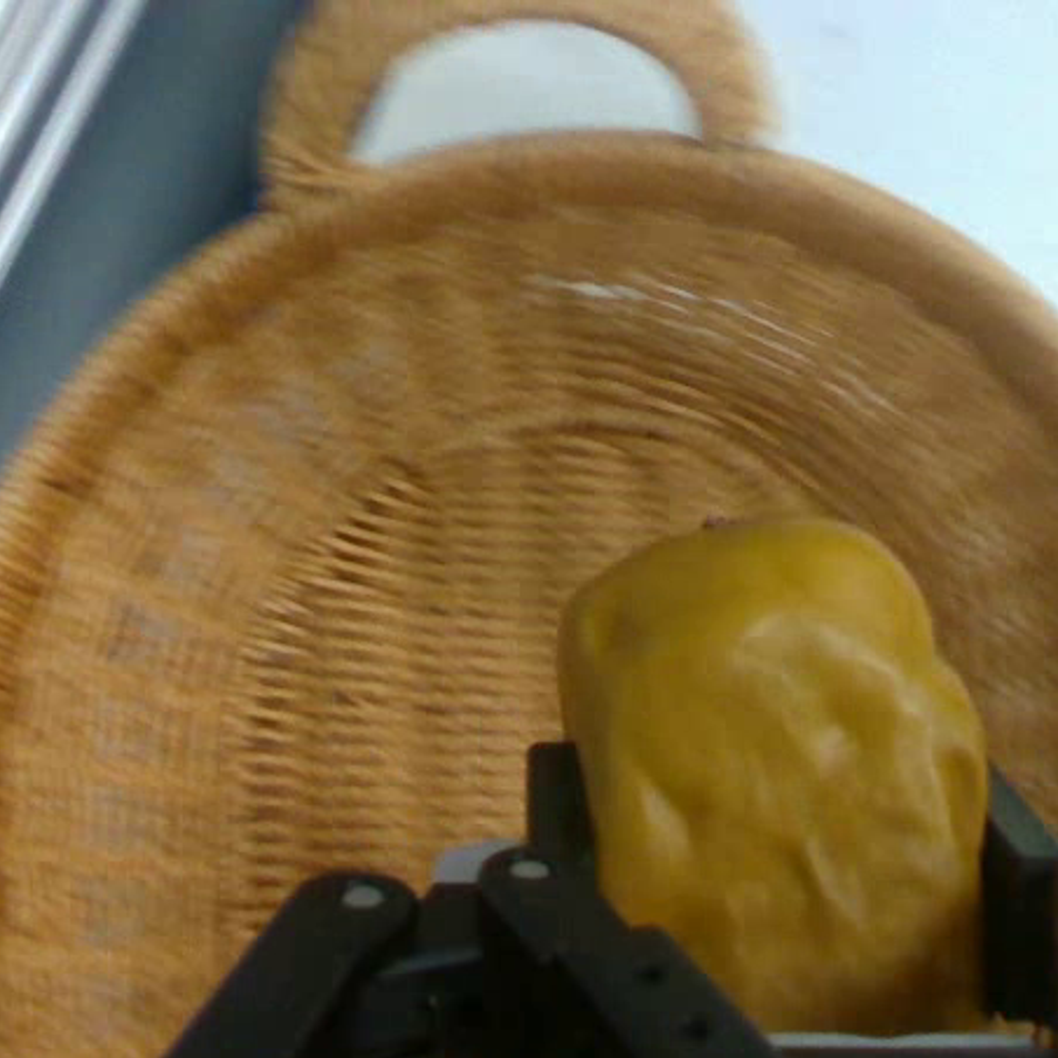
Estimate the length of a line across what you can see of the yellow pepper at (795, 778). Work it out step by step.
True size ≈ 4.4 cm
Edge pixels: (587, 792), (986, 766)
Apparent size = √((986 − 587)² + (792 − 766)²) = 400 px
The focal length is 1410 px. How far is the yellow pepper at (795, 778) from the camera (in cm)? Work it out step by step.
Depth = focal length × true size / apparent size = 1410 × 4.4 / 400 = 15.5 cm
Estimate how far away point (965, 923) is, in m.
0.15
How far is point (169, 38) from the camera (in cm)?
60.9
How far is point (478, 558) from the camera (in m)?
0.37
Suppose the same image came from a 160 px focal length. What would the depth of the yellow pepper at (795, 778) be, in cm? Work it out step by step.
Depth = focal length × true size / apparent size = 160 × 4.4 / 400 = 1.8 cm
